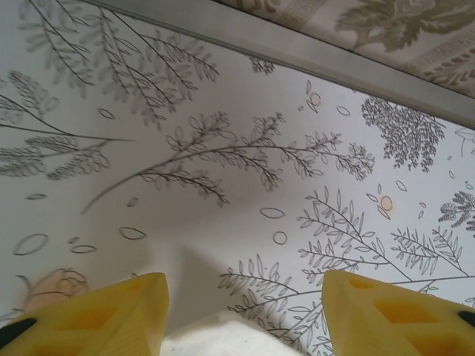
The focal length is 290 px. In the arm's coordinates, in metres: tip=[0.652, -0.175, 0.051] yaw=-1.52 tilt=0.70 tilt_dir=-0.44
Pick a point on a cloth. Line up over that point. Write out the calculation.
Cloth: at (225, 334)
Spot straight below the gripper: (224, 273)
Offset right in the picture ≈ 0.001 m
Offset up in the picture ≈ -0.023 m
Picture right, in the arm's axes = (cos(yaw), sin(yaw)) = (cos(-1.52), sin(-1.52)) = (0.051, -0.999)
Picture up, in the arm's axes = (-sin(yaw), cos(yaw)) = (0.999, 0.051)
Move = offset right × picture right + offset up × picture up = 0.001 × (0.051, -0.999) + (-0.023) × (0.999, 0.051) = (-0.023, -0.002) m
Target = tip + move = (0.652, -0.175) + (-0.023, -0.002) = (0.629, -0.177) m
Distance to move = √((-0.023)² + (-0.002)²) = 0.023 m
Lined up before moving (within 0.02 m)? 0.023 ≥ 0.02, so no
